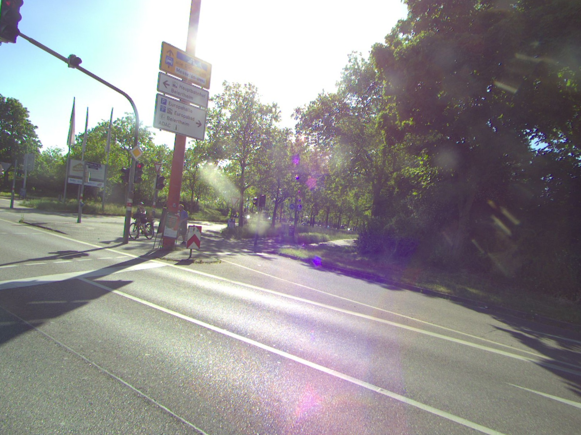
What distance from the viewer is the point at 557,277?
10.7 metres

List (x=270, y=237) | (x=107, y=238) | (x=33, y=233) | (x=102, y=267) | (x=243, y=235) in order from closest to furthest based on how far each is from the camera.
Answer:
1. (x=102, y=267)
2. (x=33, y=233)
3. (x=107, y=238)
4. (x=243, y=235)
5. (x=270, y=237)

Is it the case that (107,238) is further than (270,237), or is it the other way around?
(270,237)

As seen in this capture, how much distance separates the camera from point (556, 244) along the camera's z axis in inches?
471

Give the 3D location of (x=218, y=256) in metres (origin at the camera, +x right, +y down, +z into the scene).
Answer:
(-2.78, 1.47, 13.96)

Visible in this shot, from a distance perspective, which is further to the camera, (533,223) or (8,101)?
(8,101)

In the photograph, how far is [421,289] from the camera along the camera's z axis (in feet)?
36.8

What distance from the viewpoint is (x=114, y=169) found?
132 feet

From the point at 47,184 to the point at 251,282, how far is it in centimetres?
6668

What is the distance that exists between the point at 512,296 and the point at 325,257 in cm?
857

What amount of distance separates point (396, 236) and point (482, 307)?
609 cm

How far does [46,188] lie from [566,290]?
7114 cm

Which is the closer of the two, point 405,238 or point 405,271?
point 405,271

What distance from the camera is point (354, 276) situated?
1326 centimetres

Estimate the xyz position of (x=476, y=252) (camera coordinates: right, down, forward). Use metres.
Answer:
(7.40, 1.33, 14.03)

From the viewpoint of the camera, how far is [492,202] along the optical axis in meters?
15.9

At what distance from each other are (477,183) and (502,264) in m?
2.89

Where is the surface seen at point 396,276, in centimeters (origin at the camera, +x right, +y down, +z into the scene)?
(380, 204, 1265)

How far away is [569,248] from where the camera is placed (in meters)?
11.8

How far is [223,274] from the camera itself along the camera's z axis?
9.67 m

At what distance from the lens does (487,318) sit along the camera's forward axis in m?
8.35

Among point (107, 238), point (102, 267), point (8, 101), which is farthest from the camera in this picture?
point (8, 101)

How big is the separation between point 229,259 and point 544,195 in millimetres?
13053
